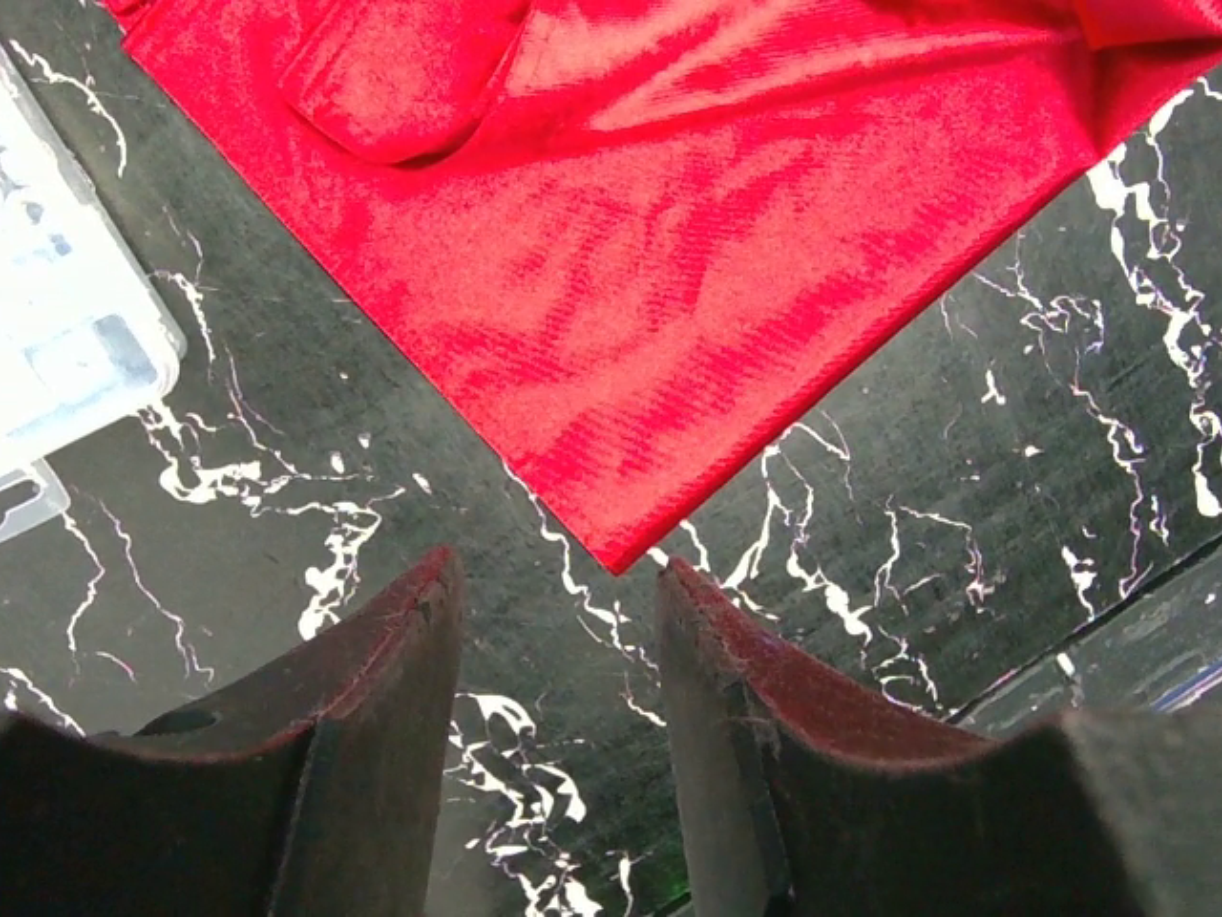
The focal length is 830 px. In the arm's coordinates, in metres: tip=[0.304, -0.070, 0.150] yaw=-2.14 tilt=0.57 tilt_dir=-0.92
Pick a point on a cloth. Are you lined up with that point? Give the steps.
Cloth: pixel (640, 199)
Spot straight below the gripper: (473, 387)
Offset right in the picture ≈ 0.055 m
Offset up in the picture ≈ 0.058 m
Picture right, in the arm's axes = (cos(yaw), sin(yaw)) = (cos(-2.14), sin(-2.14)) = (-0.539, -0.842)
Picture up, in the arm's axes = (-sin(yaw), cos(yaw)) = (0.842, -0.539)
Move = offset right · picture right + offset up · picture up = 0.055 · (-0.539, -0.842) + 0.058 · (0.842, -0.539) = (0.019, -0.078) m
Target = tip + move = (0.304, -0.070) + (0.019, -0.078) = (0.323, -0.148) m
Length of the move = √(0.019² + (-0.078)²) = 0.080 m
Lined up (within 0.02 m)? 0.080 ≥ 0.02, so no
